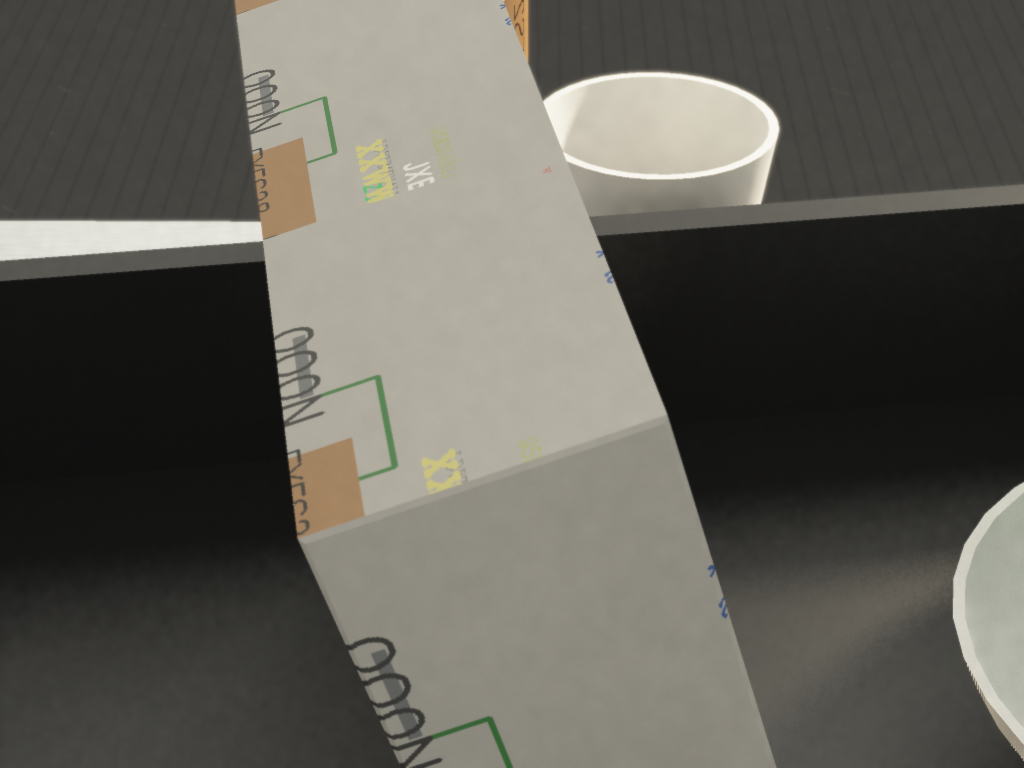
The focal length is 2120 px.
- Checking: how far is the point at <202, 482> from my camera right now? (in m) Round it. Answer in JSON.
- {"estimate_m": 0.7}
- Is the point at <758, 24> farther from the camera than the point at <146, 309>? Answer in JSON.
- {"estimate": true}
- Is the point at <86, 147> more distant from the camera than 3.8 m? Answer in JSON.
- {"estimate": false}
- How much distance separates the camera from the point at <951, 176>? (in m) Round it. Answer in JSON.
- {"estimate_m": 2.7}
- Checking: how far is the point at <942, 0> from my camera right now? (in m) Round it. Answer in JSON.
- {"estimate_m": 3.1}
- Would you say the point at <839, 122> sits under 1 m away from the camera? Answer in JSON.
- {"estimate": false}
